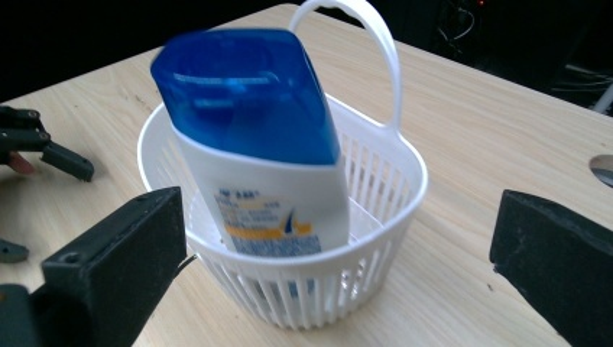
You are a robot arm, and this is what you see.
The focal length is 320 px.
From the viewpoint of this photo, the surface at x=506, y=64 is 1382 millimetres away.
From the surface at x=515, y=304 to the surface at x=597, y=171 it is 169 millimetres.
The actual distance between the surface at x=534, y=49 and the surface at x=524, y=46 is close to 76 millimetres.
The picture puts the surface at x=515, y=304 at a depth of 202 millimetres.
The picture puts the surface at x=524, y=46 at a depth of 1261 millimetres.
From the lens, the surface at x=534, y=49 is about 1195 millimetres away.
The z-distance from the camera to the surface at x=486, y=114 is 328 millimetres.
